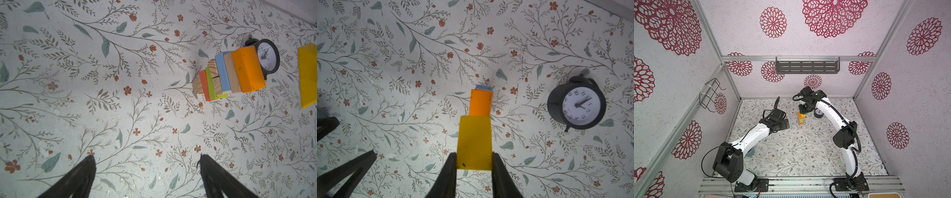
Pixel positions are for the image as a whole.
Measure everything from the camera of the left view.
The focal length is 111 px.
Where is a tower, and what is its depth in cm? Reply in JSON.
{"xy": [229, 75], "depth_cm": 17.5}
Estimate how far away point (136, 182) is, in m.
0.215
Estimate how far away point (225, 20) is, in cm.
31.2
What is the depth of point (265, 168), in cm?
30.0
